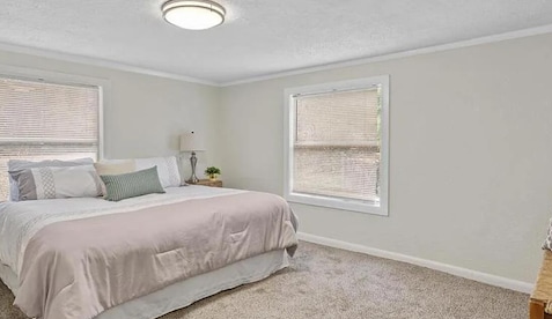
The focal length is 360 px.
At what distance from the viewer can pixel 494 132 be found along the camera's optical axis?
3293 mm

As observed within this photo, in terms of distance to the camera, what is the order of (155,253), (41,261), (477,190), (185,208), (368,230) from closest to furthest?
(41,261)
(155,253)
(185,208)
(477,190)
(368,230)

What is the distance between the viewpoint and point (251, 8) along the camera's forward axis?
8.27 ft

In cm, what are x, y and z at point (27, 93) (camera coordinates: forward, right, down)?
(357, -257, -69)

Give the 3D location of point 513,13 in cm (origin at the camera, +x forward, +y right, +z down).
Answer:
(274, 169, -105)

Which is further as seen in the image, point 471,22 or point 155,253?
point 471,22

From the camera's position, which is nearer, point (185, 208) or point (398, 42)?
point (185, 208)

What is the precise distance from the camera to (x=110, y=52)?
3.68 m

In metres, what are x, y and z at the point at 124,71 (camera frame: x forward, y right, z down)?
(4.31, -1.86, -1.08)

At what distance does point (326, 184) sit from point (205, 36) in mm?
2315

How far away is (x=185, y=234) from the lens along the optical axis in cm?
257

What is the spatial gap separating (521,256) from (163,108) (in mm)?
4167

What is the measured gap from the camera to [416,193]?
3.77 meters

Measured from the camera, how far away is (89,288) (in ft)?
6.49

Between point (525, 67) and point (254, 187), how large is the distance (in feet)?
11.0

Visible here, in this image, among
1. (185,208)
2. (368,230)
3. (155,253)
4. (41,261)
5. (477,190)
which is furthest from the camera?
(368,230)

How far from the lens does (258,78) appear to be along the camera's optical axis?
16.4 ft

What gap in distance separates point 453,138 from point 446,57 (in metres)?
0.76

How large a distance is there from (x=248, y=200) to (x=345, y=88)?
1.86m

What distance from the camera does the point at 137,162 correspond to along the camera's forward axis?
3.99 meters

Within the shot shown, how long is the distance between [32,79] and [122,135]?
43.9 inches

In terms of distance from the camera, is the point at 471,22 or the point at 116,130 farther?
the point at 116,130

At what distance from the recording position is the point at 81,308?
1904 millimetres
